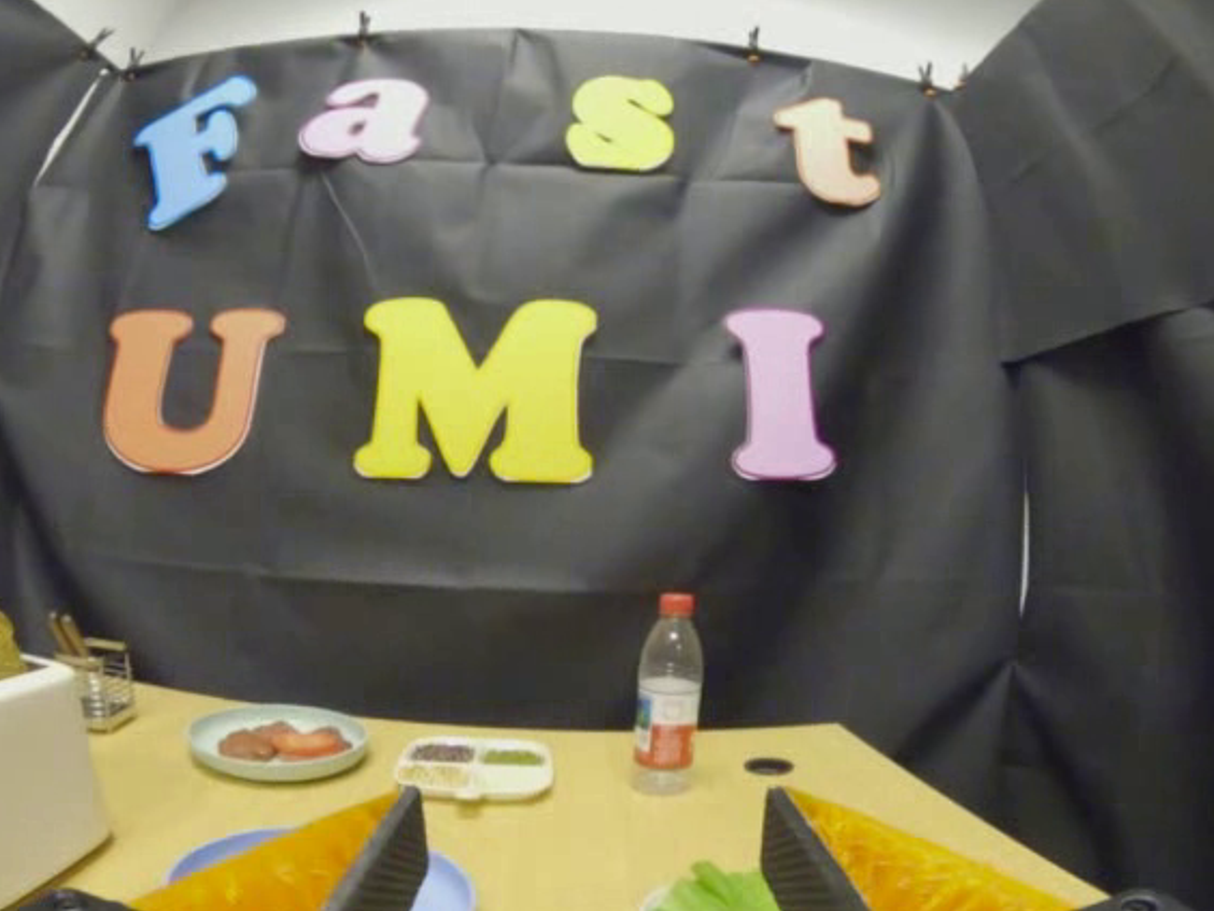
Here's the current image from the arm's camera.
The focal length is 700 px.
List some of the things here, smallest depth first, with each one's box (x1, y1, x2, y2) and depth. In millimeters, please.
- metal utensil holder: [60, 637, 136, 734]; 594 mm
- white plate: [394, 734, 555, 801]; 610 mm
- plastic bottle: [633, 592, 704, 795]; 637 mm
- orange letter: [103, 308, 286, 476]; 915 mm
- yellow letter: [353, 297, 596, 485]; 1047 mm
- yellow letter: [566, 75, 674, 172]; 1096 mm
- orange letter: [773, 97, 880, 207]; 1122 mm

